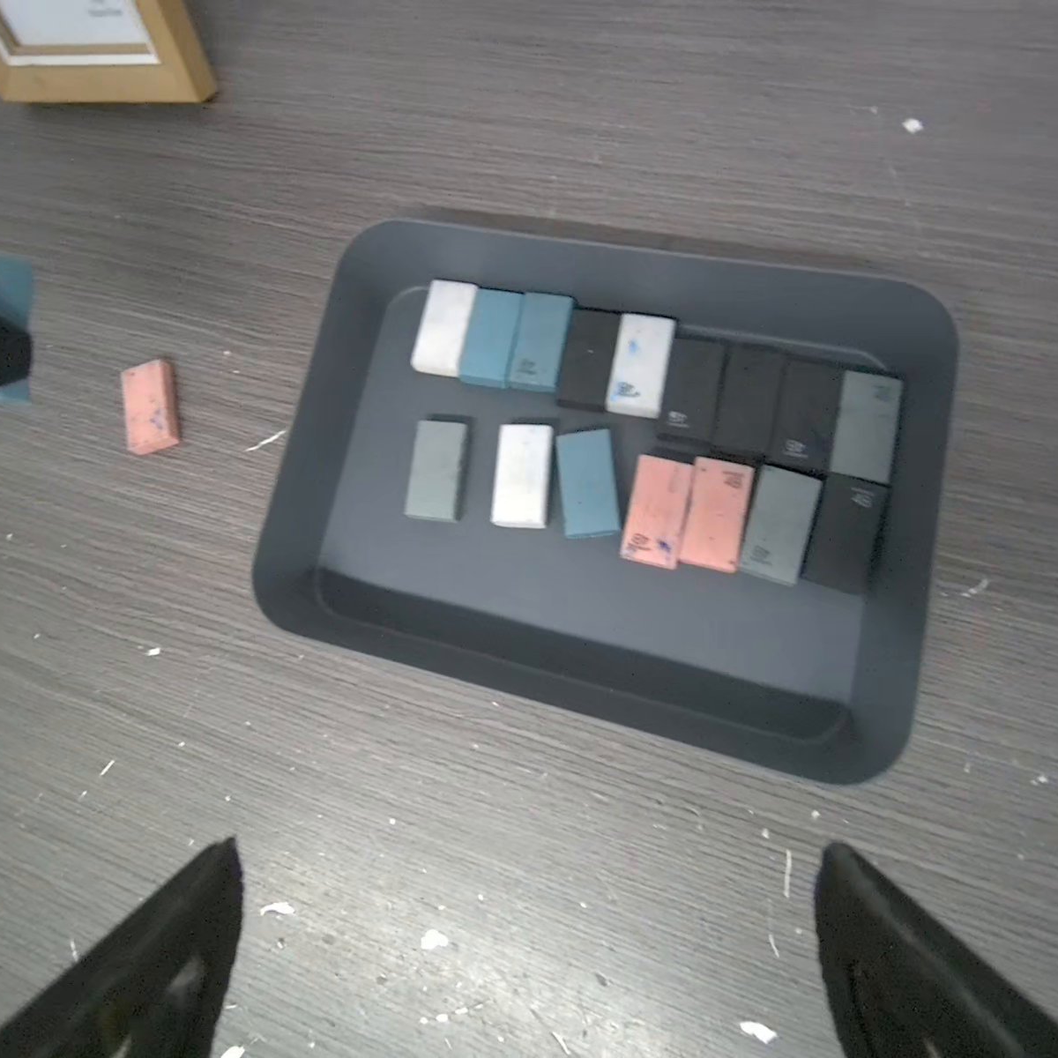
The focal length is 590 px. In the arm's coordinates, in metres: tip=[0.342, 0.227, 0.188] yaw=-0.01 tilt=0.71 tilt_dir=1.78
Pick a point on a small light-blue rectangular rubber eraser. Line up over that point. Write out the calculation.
Small light-blue rectangular rubber eraser: at (582, 450)
Going straight down, the gripper lands at: (618, 749)
Gap right in the image ≈ -0.012 m
Gap up in the image ≈ 0.124 m
Image right, in the arm's axes = (cos(yaw), sin(yaw)) = (cos(-0.01), sin(-0.01)) = (1.000, -0.010)
Image up, in the arm's axes = (-sin(yaw), cos(yaw)) = (0.010, 1.000)
Move = gap right × image right + gap up × image up = -0.012 × (1.000, -0.010) + 0.124 × (0.010, 1.000) = (-0.011, 0.124) m
New position = tip + move = (0.342, 0.227) + (-0.011, 0.124) = (0.331, 0.351) m
Distance to move = √((-0.011)² + 0.124²) = 0.124 m
Already lined up (within 0.02 m)? 0.124 ≥ 0.02, so no
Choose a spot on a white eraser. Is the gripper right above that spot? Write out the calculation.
White eraser: at (524, 443)
Going straight down, the gripper lands at: (618, 749)
Gap right in the image ≈ -0.040 m
Gap up in the image ≈ 0.129 m
Image right, in the arm's axes = (cos(yaw), sin(yaw)) = (cos(-0.01), sin(-0.01)) = (1.000, -0.010)
Image up, in the arm's axes = (-sin(yaw), cos(yaw)) = (0.010, 1.000)
Move = gap right × image right + gap up × image up = -0.040 × (1.000, -0.010) + 0.129 × (0.010, 1.000) = (-0.039, 0.129) m
New position = tip + move = (0.342, 0.227) + (-0.039, 0.129) = (0.303, 0.356) m
Distance to move = √((-0.039)² + 0.129²) = 0.135 m
Lined up (within 0.02 m)? 0.135 ≥ 0.02, so no
